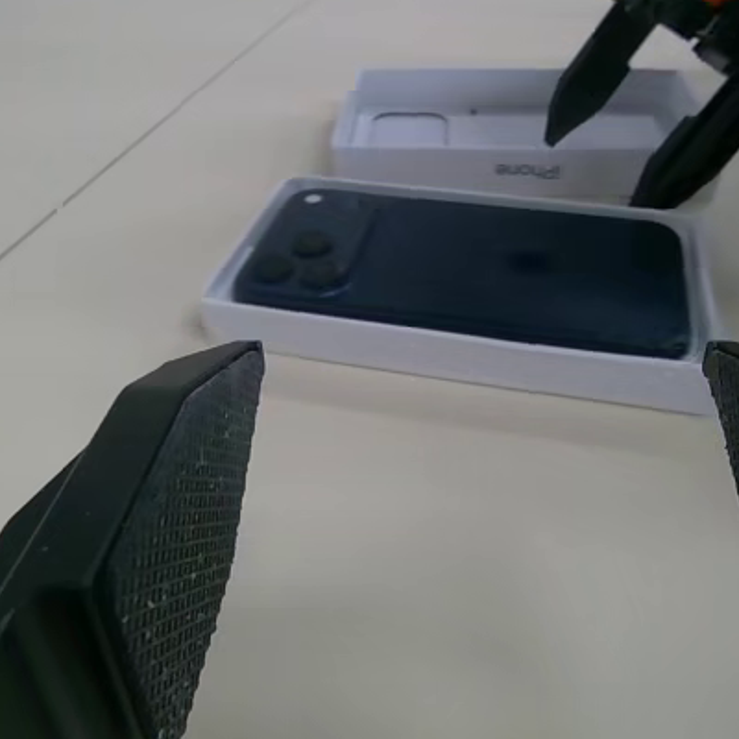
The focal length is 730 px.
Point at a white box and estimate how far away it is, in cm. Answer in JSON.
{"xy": [669, 385], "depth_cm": 22.5}
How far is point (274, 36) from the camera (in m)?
0.513
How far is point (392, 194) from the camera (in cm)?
29.9
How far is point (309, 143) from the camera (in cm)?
37.8
